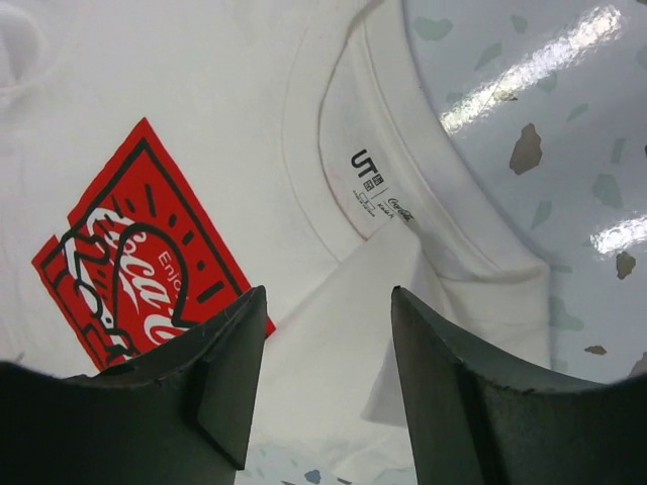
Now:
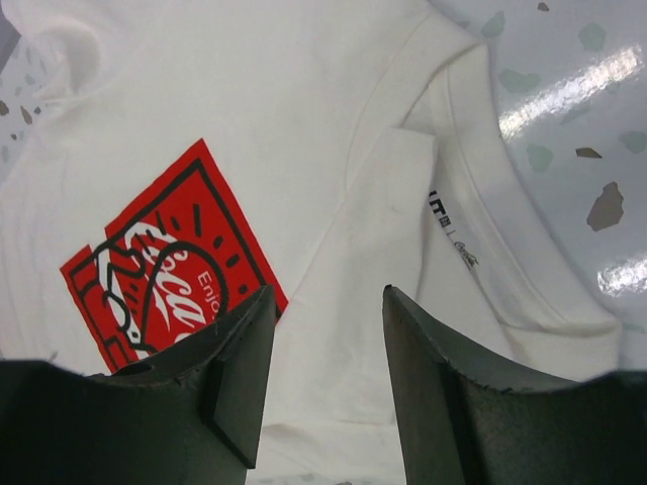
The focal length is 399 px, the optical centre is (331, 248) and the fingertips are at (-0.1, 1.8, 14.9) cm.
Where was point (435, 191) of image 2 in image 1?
[365, 150]
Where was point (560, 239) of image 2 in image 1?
[486, 187]
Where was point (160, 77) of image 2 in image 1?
[97, 58]
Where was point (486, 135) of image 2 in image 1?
[407, 86]
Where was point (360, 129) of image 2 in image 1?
[289, 94]
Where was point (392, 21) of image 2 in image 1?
out of view
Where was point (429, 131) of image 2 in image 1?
[353, 88]
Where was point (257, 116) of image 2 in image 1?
[192, 90]
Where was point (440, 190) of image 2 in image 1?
[369, 149]
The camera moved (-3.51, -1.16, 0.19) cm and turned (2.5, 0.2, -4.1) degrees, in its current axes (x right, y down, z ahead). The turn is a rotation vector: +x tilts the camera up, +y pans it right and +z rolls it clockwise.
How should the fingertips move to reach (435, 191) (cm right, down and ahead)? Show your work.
Same point in image 1: (365, 150)
Lens distortion: small
Without the rotation = (365, 150) rotated by (-2.5, -0.2, 4.1) degrees = (370, 171)
Parallax in x = 370 - 435 = -65 px
Pixels from centre = 370 - 331 = 39 px
Depth = (focal length · move right - pixels from centre · move ahead) / parallax = (399 · (-3.51) - 39 · 0.19) / (-65) = (-1400.49 - 7.41) / (-65) = -1407.9 / (-65) = 21.7 cm
Right of the camera = (x - centre x) · depth / focal length = (435 - 331) · 21.7 / 399 = 5.7 cm
Down from the camera = (y - centre y) · depth / focal length = (191 - 248) · 21.7 / 399 = -3.1 cm
From the fingertips = (right, down, depth) - fingertips = (5.7, -3.1, 21.7) - (-0.1, 1.8, 14.9) = (5.8, -4.9, 6.8) cm
Between the fingers? no
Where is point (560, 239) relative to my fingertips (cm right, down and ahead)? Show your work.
Same point in image 1: (486, 187)
Lens distortion: small
Without the rotation = (486, 187) rotated by (-2.5, -0.2, 4.1) degrees = (487, 216)
Parallax in x = 487 - 560 = -73 px
Pixels from centre = 487 - 331 = 156 px
Depth = (focal length · move right - pixels from centre · move ahead) / parallax = (399 · (-3.51) - 156 · 0.19) / (-73) = (-1400.49 - 29.64) / (-73) = -1430.13 / (-73) = 19.6 cm
Right of the camera ≈ 11.4 cm
Down from the camera ≈ -0.4 cm
From the fingertips = (right, down, depth) - fingertips = (11.4, -0.4, 19.6) - (-0.1, 1.8, 14.9) = (11.5, -2.2, 4.7) cm
Between the fingers? no
